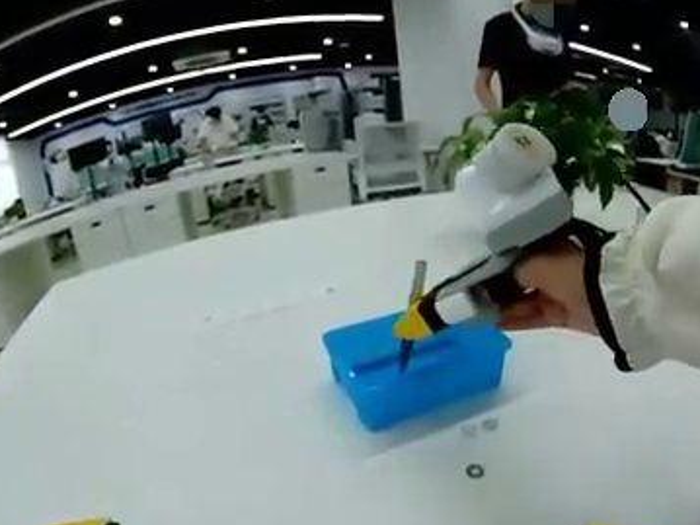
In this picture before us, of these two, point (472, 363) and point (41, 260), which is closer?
point (472, 363)

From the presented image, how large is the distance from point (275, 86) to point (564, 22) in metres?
4.714

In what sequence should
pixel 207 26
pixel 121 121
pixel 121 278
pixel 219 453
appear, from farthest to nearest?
pixel 121 121, pixel 207 26, pixel 121 278, pixel 219 453

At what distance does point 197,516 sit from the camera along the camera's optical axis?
0.901 feet

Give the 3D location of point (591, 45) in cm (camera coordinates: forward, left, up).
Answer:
(442.7, -325.5, 315.4)

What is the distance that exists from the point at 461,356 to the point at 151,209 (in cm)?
250.2

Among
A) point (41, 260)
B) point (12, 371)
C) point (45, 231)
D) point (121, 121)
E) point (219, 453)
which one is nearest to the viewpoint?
point (219, 453)

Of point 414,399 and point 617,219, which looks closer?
point 414,399

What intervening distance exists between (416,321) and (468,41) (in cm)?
308.5

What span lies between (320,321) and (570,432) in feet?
1.187

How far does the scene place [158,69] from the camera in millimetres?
4981

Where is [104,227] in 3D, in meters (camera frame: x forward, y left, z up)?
(2.378, 1.611, 0.290)

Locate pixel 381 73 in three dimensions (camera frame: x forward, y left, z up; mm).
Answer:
(5665, -449, 2832)

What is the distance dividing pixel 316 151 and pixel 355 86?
270.9 centimetres

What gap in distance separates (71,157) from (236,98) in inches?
93.11

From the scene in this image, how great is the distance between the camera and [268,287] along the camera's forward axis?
71.5cm

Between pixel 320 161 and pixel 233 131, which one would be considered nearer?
pixel 320 161

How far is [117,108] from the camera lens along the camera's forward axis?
5041mm

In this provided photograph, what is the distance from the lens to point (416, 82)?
3553 millimetres

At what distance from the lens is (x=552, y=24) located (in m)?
1.328

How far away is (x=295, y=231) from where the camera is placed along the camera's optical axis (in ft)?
3.440

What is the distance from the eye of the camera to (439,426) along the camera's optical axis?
355 mm

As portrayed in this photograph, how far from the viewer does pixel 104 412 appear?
41.2cm
